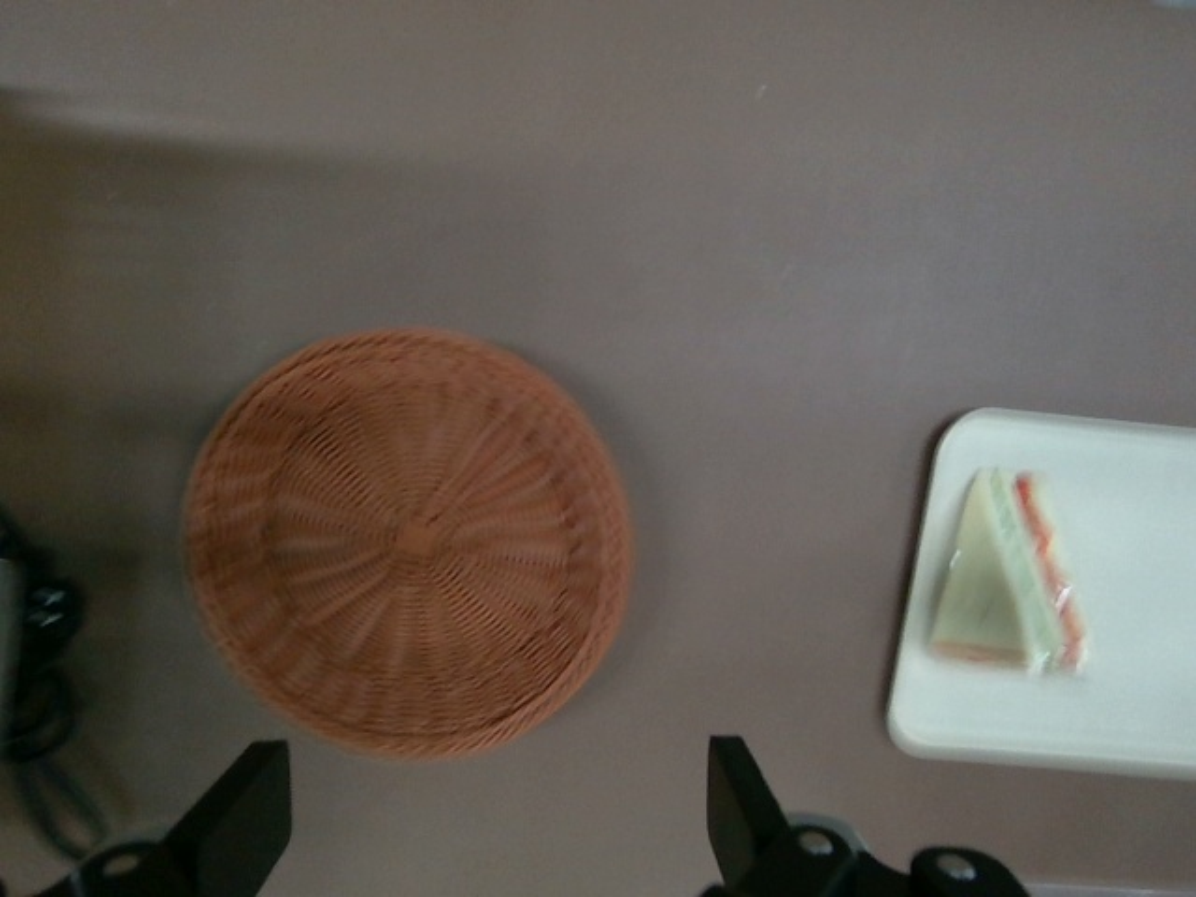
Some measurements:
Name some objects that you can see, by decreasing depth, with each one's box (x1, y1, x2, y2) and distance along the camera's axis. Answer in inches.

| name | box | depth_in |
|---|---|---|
| white rectangular tray | [888, 409, 1196, 777] | 21.1 |
| brown wicker basket | [185, 331, 632, 757] | 20.3 |

